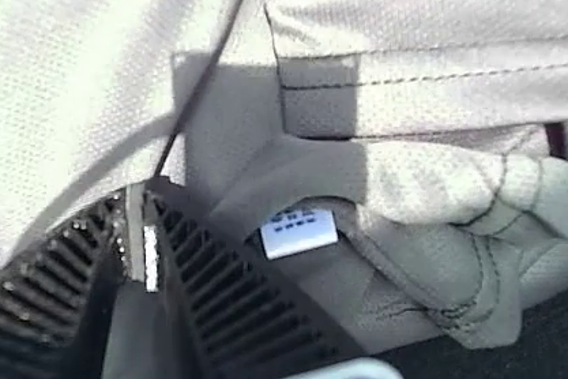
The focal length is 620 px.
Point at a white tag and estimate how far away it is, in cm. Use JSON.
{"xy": [296, 231], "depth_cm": 13.5}
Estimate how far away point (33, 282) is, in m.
0.100
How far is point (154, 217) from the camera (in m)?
0.124
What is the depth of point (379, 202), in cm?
13.2
